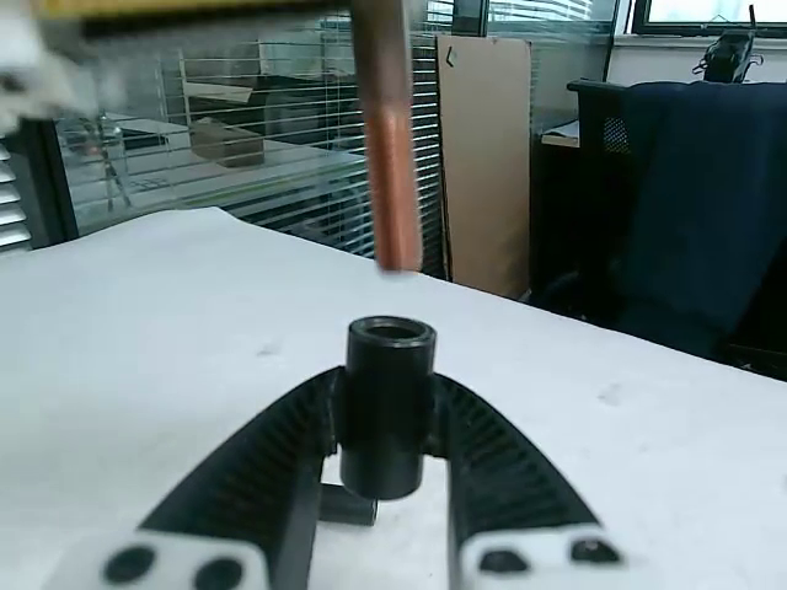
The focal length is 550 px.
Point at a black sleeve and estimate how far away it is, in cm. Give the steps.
Location: (390, 370)
Endpoints: (373, 498), (398, 318)
Size in the image = sqrt((398 - 373)^2 + (498 - 318)^2) = 182 px
Physical size: about 4.1 cm
Distance from the camera = focal length * physical size / size in the image = 550 * 4.1 / 182 = 12.4 cm
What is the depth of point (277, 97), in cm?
96.3
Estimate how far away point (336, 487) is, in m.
0.281
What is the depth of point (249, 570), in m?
0.073
